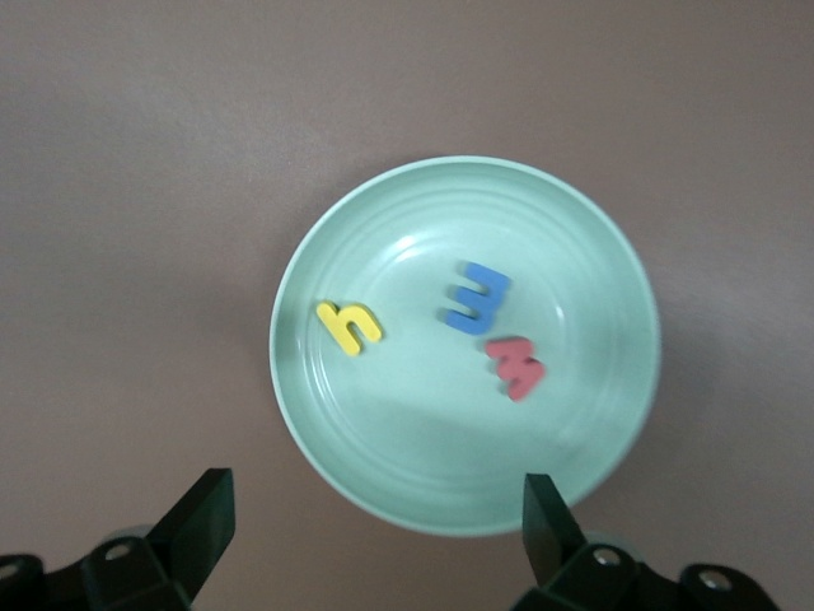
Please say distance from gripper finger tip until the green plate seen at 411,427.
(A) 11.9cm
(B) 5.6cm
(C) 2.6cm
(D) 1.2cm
A

